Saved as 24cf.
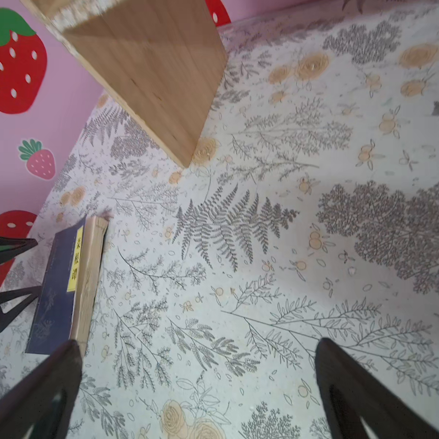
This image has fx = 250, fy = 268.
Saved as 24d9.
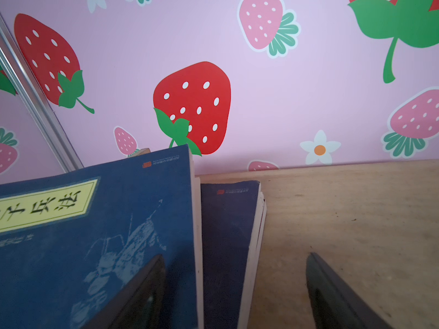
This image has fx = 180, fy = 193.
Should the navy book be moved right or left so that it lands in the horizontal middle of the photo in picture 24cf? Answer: right
